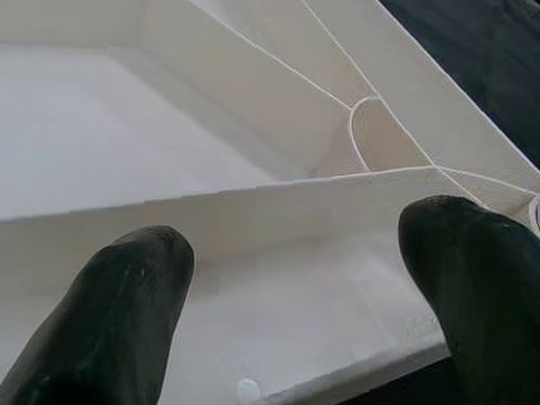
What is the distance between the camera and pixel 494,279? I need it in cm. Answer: 7.2
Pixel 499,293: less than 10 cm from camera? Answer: yes
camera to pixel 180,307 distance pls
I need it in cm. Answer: 9.5
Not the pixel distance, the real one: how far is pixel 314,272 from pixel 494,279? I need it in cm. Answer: 9.7
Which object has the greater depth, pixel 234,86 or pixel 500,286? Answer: pixel 234,86
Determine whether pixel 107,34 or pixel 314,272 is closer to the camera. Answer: pixel 314,272
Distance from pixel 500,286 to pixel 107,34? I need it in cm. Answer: 18.8
